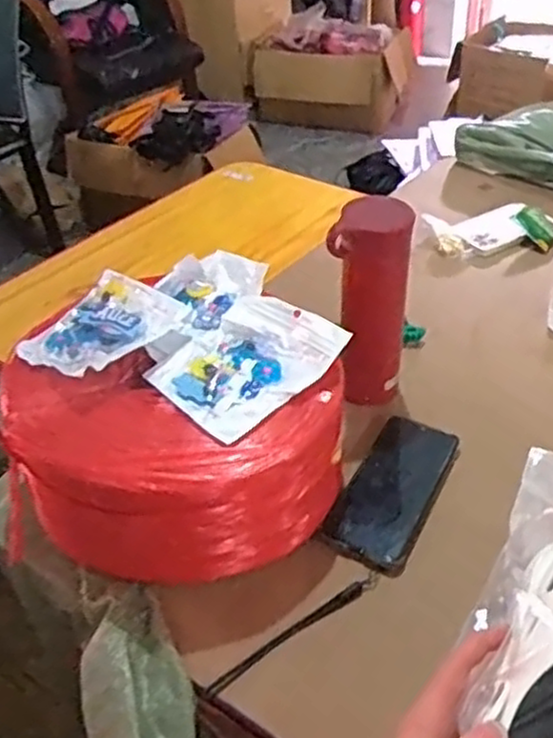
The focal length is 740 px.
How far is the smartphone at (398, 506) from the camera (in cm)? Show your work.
Opposite edges: (425, 425), (356, 562)
Physical span across the view ≈ 14.1 cm
Span in the image = √((425 − 356)² + (562 − 425)²) = 153 px
Depth = focal length × physical span ÷ span in the image = 740 × 14.1 ÷ 153 = 68.2 cm
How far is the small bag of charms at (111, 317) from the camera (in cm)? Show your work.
Opposite edges: (15, 353), (187, 309)
Physical span across the view ≈ 15.2 cm
Span in the image = √((187 − 15)² + (353 − 309)²) = 178 px
Depth = focal length × physical span ÷ span in the image = 740 × 15.2 ÷ 178 = 63.2 cm
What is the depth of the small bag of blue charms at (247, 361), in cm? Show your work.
Opposite edges: (189, 418), (318, 315)
Physical span across the view ≈ 13.9 cm
Span in the image = √((318 − 189)² + (418 − 315)²) = 165 px
Depth = focal length × physical span ÷ span in the image = 740 × 13.9 ÷ 165 = 62.3 cm
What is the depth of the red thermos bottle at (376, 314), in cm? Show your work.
Opposite edges: (374, 196), (353, 404)
Physical span across the view ≈ 20.3 cm
Span in the image = √((374 − 353)² + (404 − 196)²) = 209 px
Depth = focal length × physical span ÷ span in the image = 740 × 20.3 ÷ 209 = 71.9 cm
